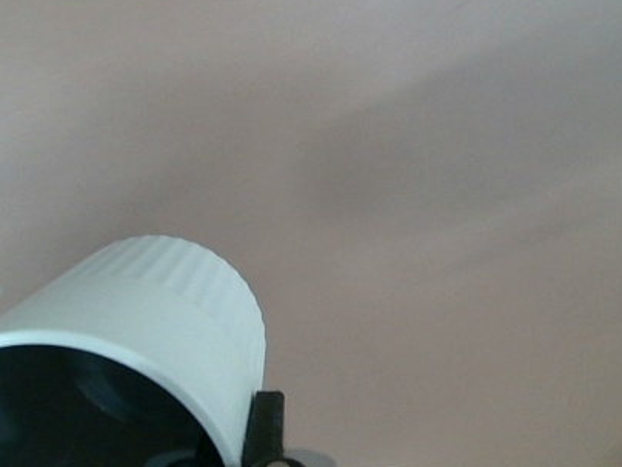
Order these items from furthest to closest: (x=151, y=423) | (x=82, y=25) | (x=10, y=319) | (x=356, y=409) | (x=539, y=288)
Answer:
(x=356, y=409)
(x=539, y=288)
(x=82, y=25)
(x=151, y=423)
(x=10, y=319)

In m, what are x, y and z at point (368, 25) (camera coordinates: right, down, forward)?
(0.030, -0.109, 0.307)

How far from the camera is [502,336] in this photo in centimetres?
37.4

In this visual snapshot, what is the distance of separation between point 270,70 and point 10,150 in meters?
0.154

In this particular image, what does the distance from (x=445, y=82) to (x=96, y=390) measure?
22.9 centimetres

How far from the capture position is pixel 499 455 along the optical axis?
0.405 m

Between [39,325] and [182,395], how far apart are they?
0.032 metres

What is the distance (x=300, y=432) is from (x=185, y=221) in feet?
0.528

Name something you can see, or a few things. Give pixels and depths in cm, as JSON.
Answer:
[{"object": "cup", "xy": [99, 403], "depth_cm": 20.9}]

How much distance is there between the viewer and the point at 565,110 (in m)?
0.325

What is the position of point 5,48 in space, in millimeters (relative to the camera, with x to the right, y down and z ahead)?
(-164, -99, 307)

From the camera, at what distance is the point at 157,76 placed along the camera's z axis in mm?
314

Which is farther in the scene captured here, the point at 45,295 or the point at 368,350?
the point at 368,350

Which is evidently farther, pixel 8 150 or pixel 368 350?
pixel 368 350

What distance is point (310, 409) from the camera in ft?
1.279

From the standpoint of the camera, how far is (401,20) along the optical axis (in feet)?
1.006

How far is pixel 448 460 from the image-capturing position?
406 mm

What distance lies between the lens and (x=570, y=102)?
323mm
